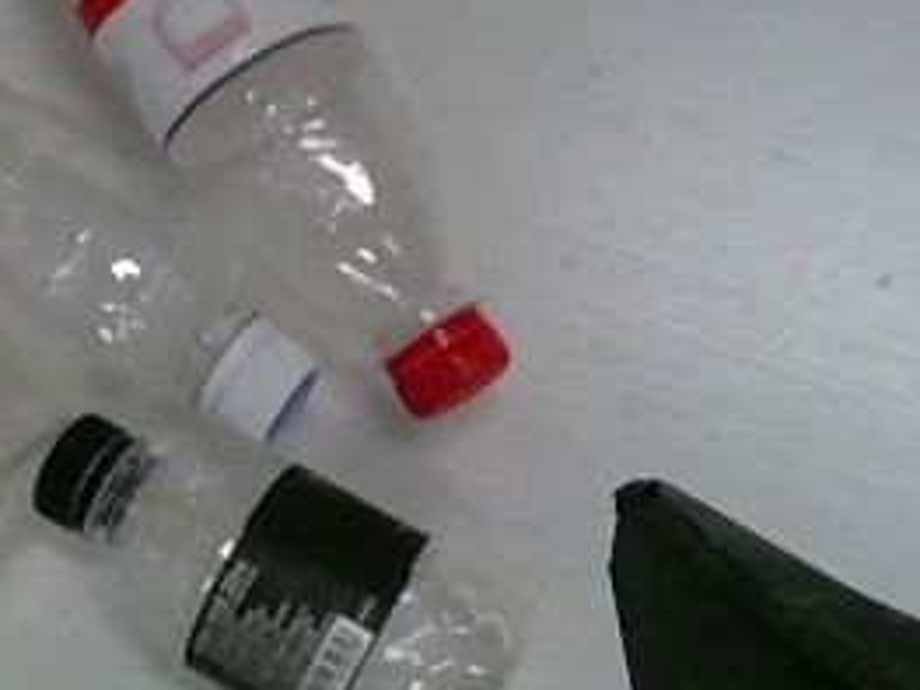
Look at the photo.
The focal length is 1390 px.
Width-wise, the white bottle cap seen at column 264, row 380 comes in at 2.5 cm.
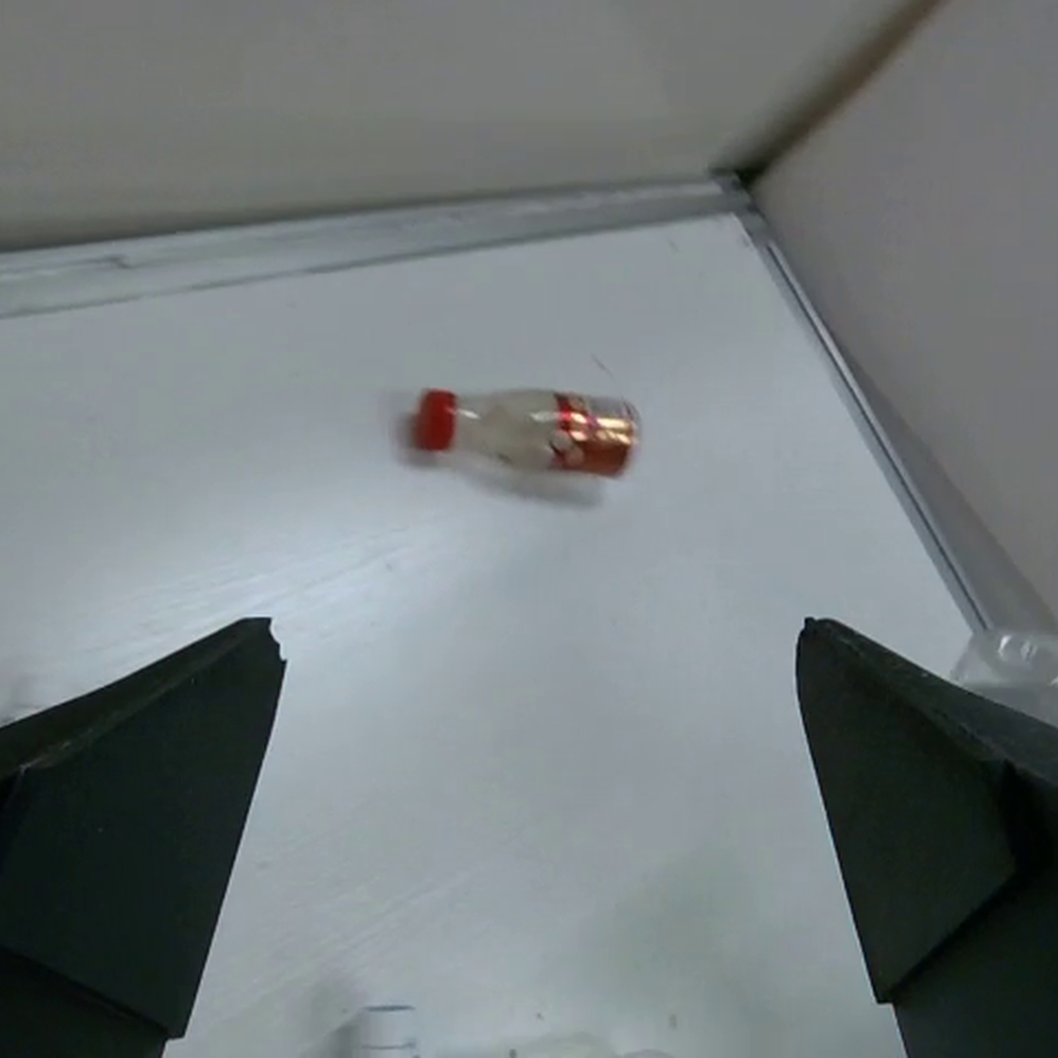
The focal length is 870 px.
Width-wise, the red-labelled bottle comes in at 5.2 cm.
